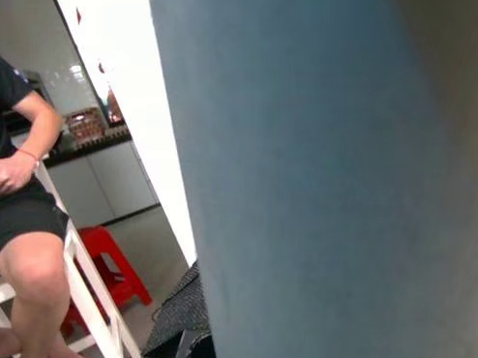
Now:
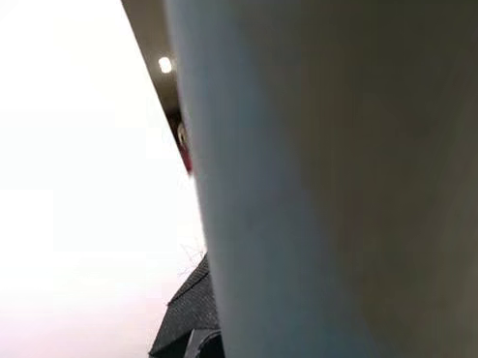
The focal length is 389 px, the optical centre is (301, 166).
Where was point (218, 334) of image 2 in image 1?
on the gripper
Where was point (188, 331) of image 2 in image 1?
on the gripper
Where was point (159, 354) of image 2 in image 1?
on the gripper
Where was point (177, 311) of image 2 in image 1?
on the gripper
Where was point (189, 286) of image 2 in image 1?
on the gripper
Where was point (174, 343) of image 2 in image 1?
on the gripper
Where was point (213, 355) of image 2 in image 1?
on the gripper
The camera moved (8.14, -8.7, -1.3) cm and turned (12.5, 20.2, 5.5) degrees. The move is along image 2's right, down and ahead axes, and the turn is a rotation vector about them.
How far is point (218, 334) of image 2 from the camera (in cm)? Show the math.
Match in image 1: it moves with the camera, so can't triangulate
Depth: about 6.5 cm
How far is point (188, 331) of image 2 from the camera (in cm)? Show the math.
Match in image 1: it moves with the camera, so can't triangulate
Depth: about 6.7 cm
